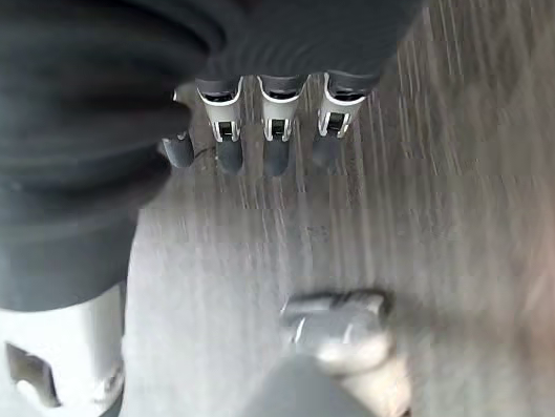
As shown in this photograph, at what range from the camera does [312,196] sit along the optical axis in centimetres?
52.3

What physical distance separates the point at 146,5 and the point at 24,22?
1.5cm

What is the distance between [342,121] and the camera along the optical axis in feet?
0.53

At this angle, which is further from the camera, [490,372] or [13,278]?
[490,372]

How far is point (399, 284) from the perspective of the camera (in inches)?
19.90

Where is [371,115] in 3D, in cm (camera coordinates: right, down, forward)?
(14.0, -14.0, 51.4)

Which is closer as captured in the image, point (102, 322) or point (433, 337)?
point (102, 322)

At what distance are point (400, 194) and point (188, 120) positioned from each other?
0.49 metres

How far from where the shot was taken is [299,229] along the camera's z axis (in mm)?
523

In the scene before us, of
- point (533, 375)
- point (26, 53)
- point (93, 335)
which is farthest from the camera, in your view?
point (533, 375)

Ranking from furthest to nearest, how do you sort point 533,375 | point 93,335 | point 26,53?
point 533,375, point 93,335, point 26,53

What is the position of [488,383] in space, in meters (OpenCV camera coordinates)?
(0.291, 0.244, 0.490)

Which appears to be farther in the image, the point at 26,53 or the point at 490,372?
the point at 490,372

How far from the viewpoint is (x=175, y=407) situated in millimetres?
534

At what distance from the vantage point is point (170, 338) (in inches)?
21.18

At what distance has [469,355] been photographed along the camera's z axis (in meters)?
0.49

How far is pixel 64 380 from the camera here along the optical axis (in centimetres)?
6.3

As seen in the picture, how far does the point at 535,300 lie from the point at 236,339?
424 millimetres

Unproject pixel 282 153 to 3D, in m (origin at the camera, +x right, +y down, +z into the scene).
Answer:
(0.003, -0.032, 0.194)

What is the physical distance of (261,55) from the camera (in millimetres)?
79

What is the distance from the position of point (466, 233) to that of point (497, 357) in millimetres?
175

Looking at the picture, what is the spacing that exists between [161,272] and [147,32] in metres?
0.55
